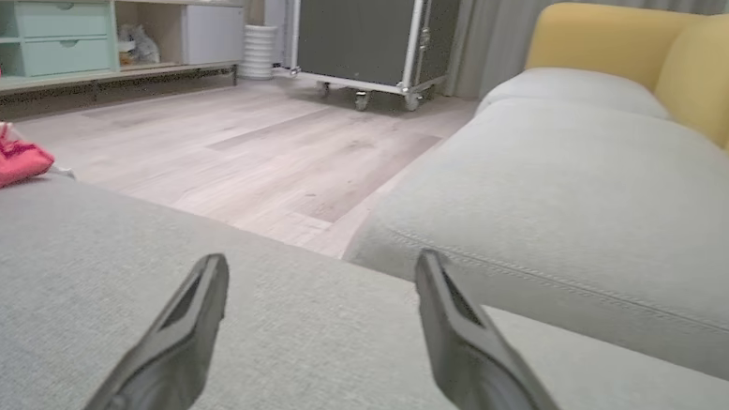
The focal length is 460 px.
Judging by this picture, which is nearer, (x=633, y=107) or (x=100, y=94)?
(x=633, y=107)

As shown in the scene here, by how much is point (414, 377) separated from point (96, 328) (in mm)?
168

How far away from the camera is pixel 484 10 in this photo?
3.363 metres

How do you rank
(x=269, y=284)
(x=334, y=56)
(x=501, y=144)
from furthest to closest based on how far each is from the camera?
(x=334, y=56)
(x=501, y=144)
(x=269, y=284)

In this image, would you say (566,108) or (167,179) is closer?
(566,108)

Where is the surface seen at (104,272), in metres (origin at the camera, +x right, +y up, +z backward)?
(-0.167, -0.043, -0.280)

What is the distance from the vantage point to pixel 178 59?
8.437 ft

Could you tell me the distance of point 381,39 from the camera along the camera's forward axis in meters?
2.527

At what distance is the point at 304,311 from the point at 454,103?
3156 mm

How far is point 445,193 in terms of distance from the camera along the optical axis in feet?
1.887

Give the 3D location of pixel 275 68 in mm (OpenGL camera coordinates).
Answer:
(-706, 1066, -3630)

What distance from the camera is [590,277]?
0.456 metres

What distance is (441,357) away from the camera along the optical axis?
85 mm

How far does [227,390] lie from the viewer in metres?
0.201

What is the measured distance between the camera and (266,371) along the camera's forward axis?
0.218 m

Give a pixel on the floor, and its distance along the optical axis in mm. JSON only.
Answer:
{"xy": [276, 156], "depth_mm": 1785}

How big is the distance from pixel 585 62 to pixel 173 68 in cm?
215.3

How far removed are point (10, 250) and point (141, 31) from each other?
8.556ft
